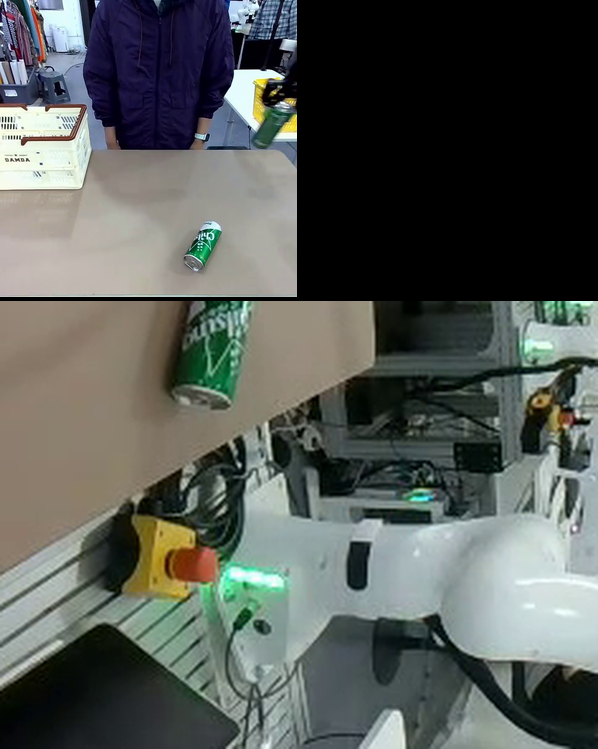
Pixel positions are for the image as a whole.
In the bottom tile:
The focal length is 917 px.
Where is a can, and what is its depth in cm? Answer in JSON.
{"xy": [219, 329], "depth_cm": 73.1}
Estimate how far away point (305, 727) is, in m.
1.402
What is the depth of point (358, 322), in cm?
109.9
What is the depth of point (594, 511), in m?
2.886
